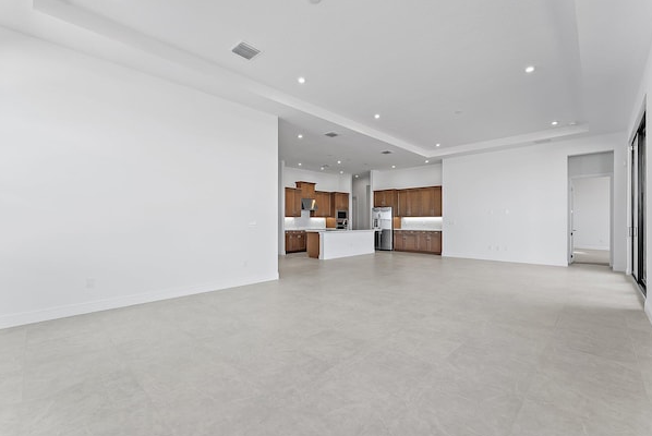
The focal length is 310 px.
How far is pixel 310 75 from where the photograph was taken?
4.83 m

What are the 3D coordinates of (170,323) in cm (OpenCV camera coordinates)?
(-180, 122, 350)

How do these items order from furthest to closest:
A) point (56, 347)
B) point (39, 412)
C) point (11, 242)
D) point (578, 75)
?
point (578, 75)
point (11, 242)
point (56, 347)
point (39, 412)

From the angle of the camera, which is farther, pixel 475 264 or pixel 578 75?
pixel 475 264

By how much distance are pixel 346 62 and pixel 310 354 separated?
3.89 m

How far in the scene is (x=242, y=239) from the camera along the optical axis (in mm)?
5605

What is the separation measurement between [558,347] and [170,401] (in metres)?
3.30

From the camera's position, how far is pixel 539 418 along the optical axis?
1835 mm

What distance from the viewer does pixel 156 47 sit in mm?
3923

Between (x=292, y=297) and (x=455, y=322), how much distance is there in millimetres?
2318

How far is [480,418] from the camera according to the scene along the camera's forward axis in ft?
6.00

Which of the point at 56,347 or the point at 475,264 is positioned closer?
the point at 56,347

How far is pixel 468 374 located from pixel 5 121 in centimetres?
527

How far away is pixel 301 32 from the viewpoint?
12.2ft

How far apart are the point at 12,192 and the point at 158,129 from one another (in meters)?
1.87

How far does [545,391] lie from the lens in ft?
6.96

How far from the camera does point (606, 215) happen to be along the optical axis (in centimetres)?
1185

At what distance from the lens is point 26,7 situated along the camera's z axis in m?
3.12

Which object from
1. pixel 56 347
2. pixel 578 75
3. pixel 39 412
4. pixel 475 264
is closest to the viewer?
pixel 39 412

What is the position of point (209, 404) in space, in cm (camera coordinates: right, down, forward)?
(-74, 119, 193)

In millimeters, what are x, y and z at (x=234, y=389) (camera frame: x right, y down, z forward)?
(-636, 1194, 2112)

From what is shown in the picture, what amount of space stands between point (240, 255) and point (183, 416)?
3.86 m

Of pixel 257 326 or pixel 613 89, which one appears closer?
pixel 257 326
